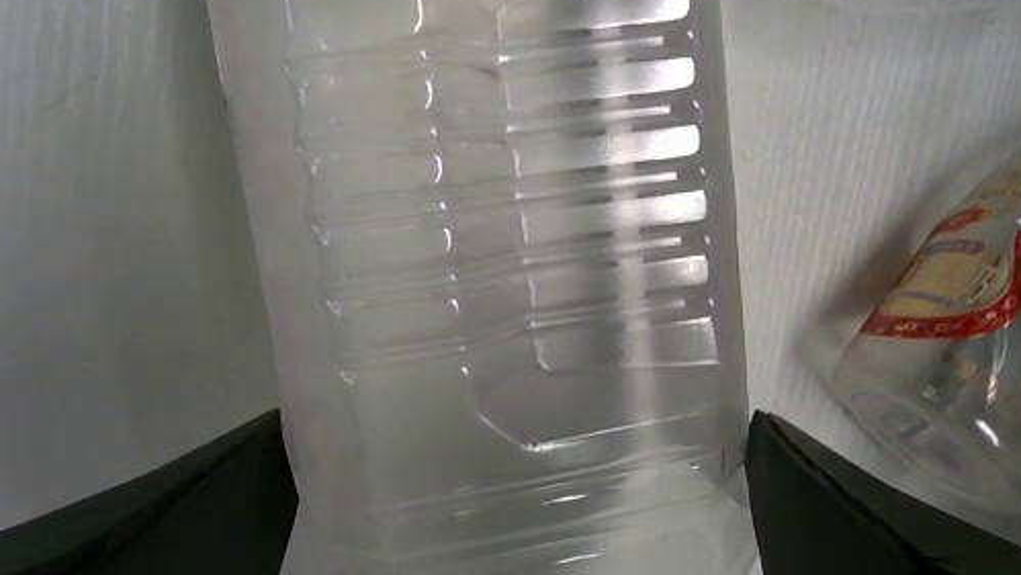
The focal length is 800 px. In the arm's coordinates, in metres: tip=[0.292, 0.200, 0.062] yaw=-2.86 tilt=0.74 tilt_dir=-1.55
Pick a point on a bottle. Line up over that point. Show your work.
Bottle: pixel (467, 33)
Where the gripper would land: (523, 430)
Gap right in the image ≈ -0.012 m
Gap up in the image ≈ 0.067 m
Image right, in the arm's axes = (cos(yaw), sin(yaw)) = (cos(-2.86), sin(-2.86)) = (-0.961, -0.278)
Image up, in the arm's axes = (-sin(yaw), cos(yaw)) = (0.278, -0.961)
Move = gap right * image right + gap up * image up = -0.012 * (-0.961, -0.278) + 0.067 * (0.278, -0.961) = (0.030, -0.061) m
New position = tip + move = (0.292, 0.200) + (0.030, -0.061) = (0.322, 0.139) m
Distance to move = sqrt(0.030^2 + (-0.061)^2) = 0.068 m
Lined up to begin with (within 0.02 m)? 0.068 >= 0.02, so no
